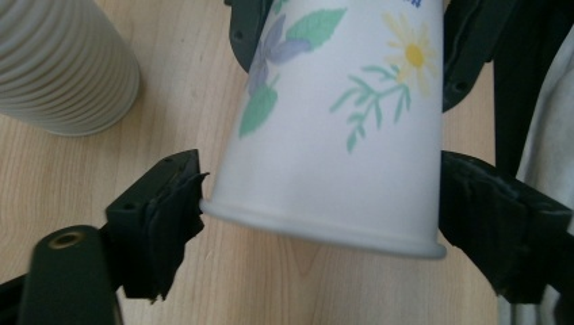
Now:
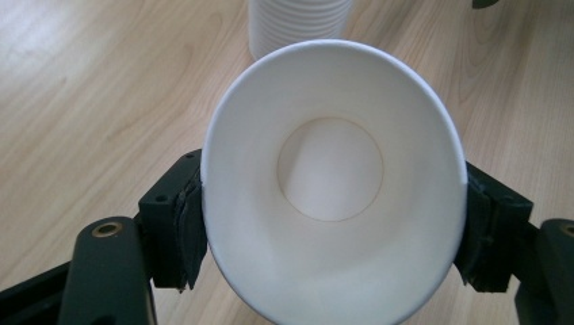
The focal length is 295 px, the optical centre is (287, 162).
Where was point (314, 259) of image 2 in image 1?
out of view
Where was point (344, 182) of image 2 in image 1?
out of view
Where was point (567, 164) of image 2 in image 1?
[456, 112]
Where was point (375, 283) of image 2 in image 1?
out of view
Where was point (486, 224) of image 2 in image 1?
on the gripper
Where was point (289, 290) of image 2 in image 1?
out of view
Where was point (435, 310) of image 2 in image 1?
out of view
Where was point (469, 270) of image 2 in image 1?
on the gripper
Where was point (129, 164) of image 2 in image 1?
out of view
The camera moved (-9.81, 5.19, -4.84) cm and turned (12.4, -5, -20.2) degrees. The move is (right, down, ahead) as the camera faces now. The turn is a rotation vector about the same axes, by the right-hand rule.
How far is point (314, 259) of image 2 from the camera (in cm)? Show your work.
In image 1: out of view, so can't triangulate
Estimated depth ≈ 10.0 cm
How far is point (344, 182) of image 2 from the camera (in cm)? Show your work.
In image 1: out of view, so can't triangulate
Estimated depth ≈ 12.9 cm
